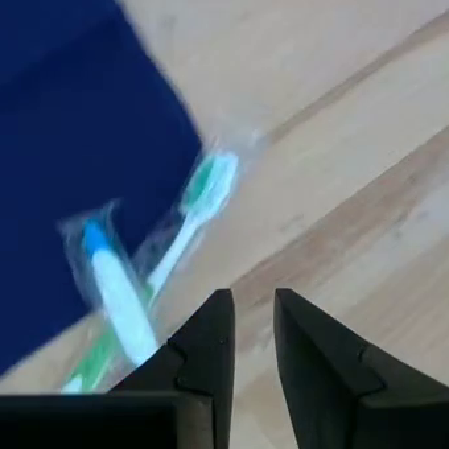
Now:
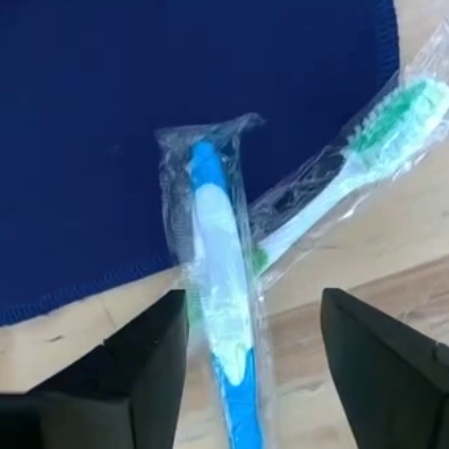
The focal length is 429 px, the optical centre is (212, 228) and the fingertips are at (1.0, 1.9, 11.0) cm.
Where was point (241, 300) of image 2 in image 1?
[144, 322]
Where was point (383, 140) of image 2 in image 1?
[202, 195]
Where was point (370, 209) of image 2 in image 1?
[210, 237]
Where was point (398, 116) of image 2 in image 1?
[205, 181]
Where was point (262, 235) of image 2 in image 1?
[146, 274]
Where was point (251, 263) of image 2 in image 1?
[144, 295]
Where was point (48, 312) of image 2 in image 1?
out of view
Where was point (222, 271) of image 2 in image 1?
[125, 307]
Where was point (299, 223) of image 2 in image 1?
[169, 259]
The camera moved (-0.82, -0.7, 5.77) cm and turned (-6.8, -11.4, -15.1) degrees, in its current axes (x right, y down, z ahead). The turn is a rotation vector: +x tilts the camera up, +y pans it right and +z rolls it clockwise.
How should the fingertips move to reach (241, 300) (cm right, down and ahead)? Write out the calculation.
In image 1: (144, 322)
Lens distortion: small
With the camera's turn undone = (144, 322) rotated by (6.8, 11.4, 15.1) degrees = (215, 260)
Parallax in y = 260 − 300 = -40 px
Pixels from centre = 260 − 228 = 32 px
Depth = (focal length × move down − pixels from centre × move ahead) / parallax = (429 × (-0.7) − 32 × 5.77) / (-40) = (-300.3 − 184.64) / (-40) = -484.94 / (-40) = 12.1 cm
Right of the camera = (x − centre x) × depth / focal length = (241 − 212) × 12.1 / 429 = 0.8 cm
Down from the camera = (y − centre y) × depth / focal length = (300 − 228) × 12.1 / 429 = 2.0 cm
From the fingertips = (right, down, depth) − fingertips = (0.8, 2.0, 12.1) − (1.0, 1.9, 11.0) = (-0.2, 0.1, 1.1) cm
If I closed now, would that point be between the fingertips? maybe
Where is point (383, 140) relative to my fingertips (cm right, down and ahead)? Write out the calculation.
In image 1: (202, 195)
Lens distortion: small
With the camera's turn undone = (202, 195) rotated by (6.8, 11.4, 15.1) degrees = (304, 152)
Parallax in x = 304 − 383 = -79 px
Pixels from centre = 304 − 212 = 92 px
Depth = (focal length × move right − pixels from centre × move ahead) / parallax = (429 × (-0.82) − 92 × 5.77) / (-79) = (-351.78 − 530.84) / (-79) = -882.62 / (-79) = 11.2 cm
Right of the camera = (x − centre x) × depth / focal length = (383 − 212) × 11.2 / 429 = 4.5 cm
Down from the camera = (y − centre y) × depth / focal length = (140 − 228) × 11.2 / 429 = -2.3 cm
From the fingertips = (right, down, depth) − fingertips = (4.5, -2.3, 11.2) − (1.0, 1.9, 11.0) = (3.5, -4.2, 0.2) cm
If I closed now, would that point be between the fingertips? no
